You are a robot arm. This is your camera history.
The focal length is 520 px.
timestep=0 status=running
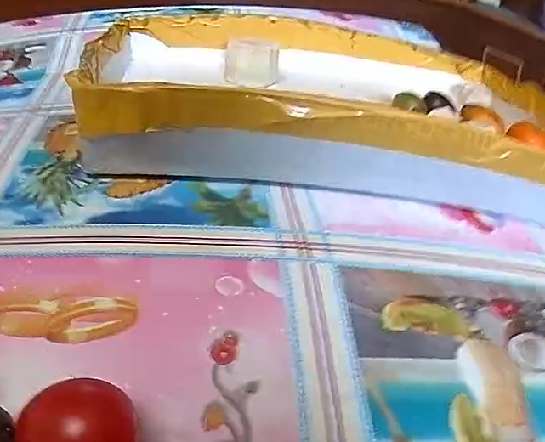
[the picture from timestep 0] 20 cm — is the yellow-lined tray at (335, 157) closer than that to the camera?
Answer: nope
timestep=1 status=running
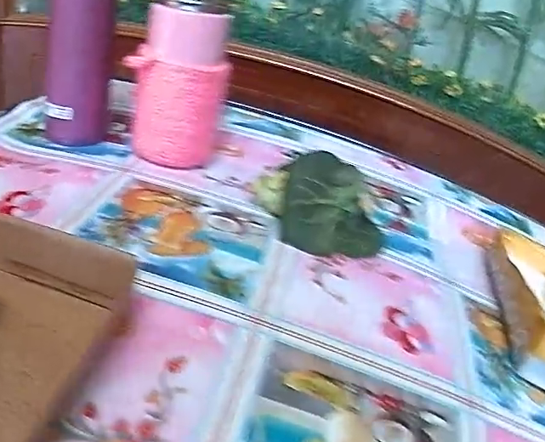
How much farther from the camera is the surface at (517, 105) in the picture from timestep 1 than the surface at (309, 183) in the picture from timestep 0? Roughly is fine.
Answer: 106 cm
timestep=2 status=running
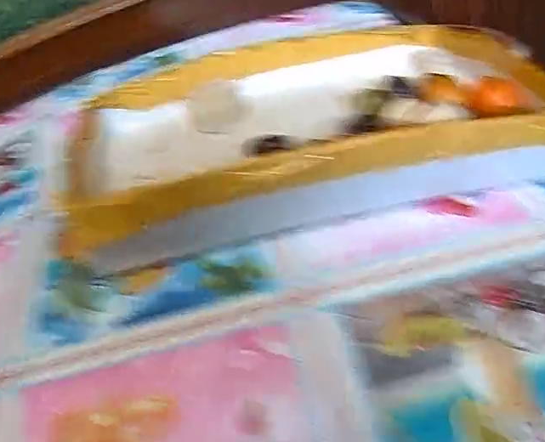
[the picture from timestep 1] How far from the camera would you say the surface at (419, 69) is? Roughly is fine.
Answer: 130 cm
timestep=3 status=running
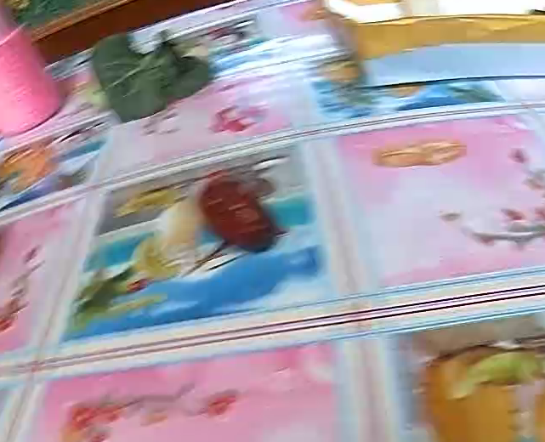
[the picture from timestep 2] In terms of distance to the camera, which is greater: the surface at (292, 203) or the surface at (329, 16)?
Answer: the surface at (329, 16)
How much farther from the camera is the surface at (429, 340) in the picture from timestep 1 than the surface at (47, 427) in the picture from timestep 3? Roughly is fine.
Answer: 16 cm
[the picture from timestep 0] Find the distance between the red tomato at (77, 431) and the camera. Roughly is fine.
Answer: 11 cm
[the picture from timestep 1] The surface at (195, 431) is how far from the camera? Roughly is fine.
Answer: 22 cm
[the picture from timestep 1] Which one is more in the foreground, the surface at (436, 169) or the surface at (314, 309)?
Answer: the surface at (314, 309)
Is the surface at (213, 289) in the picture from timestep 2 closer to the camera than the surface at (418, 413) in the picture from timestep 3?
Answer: nope
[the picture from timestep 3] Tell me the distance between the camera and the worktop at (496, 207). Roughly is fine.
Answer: 24 cm
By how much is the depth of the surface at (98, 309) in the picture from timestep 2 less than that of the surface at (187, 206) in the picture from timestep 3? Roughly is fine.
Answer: 4 cm
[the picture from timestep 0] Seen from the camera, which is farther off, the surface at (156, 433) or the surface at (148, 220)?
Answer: the surface at (148, 220)
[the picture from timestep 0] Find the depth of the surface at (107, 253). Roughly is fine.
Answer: 20 cm
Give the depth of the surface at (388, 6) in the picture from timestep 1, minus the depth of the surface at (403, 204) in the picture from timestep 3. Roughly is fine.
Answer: 101 cm
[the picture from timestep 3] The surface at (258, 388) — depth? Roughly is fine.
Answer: 18 cm
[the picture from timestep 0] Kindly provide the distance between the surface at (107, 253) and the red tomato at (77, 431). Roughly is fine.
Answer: 10 cm
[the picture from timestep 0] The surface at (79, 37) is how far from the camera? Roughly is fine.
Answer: 42 cm
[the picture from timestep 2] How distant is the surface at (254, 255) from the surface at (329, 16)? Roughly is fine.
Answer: 32 cm
